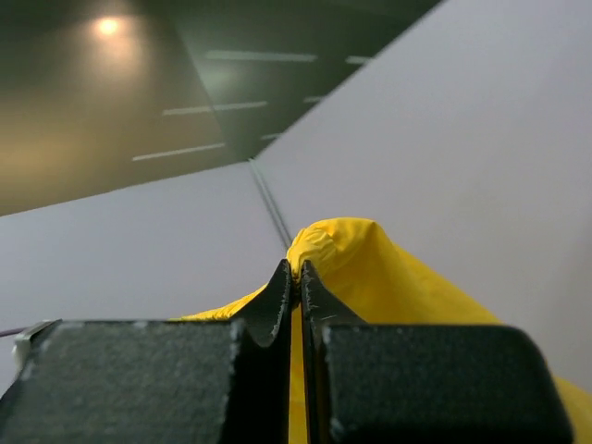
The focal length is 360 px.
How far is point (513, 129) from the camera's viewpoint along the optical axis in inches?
26.47

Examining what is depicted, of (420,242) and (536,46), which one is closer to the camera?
(536,46)

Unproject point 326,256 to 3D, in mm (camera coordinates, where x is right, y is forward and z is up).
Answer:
(11, 161, -14)

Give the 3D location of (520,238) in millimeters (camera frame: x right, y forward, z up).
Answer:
(434, 720, -26)

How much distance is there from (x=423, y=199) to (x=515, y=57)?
12.71 inches

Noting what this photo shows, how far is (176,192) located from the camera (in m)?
1.032

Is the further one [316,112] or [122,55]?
[122,55]

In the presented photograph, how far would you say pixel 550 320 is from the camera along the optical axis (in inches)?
28.61

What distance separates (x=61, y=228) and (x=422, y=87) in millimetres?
870

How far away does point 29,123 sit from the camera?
1.393 metres

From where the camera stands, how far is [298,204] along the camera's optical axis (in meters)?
1.117

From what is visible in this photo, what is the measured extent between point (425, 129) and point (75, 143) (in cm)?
137.8

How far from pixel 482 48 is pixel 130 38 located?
61.80 inches

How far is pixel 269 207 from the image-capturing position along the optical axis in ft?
3.906

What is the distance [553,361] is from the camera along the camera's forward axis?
0.745 metres

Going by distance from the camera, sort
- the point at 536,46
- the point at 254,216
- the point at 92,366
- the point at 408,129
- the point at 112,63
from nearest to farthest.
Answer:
the point at 92,366
the point at 536,46
the point at 408,129
the point at 254,216
the point at 112,63

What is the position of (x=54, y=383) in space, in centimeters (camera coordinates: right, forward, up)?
(-2.4, 3.4, -1.5)

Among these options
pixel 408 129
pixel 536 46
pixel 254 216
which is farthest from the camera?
pixel 254 216

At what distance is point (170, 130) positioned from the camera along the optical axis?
1.713m

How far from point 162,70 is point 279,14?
60.5 cm

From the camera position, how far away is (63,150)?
1439 mm

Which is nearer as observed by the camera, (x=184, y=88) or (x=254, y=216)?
(x=254, y=216)

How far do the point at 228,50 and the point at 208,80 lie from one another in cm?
18.6
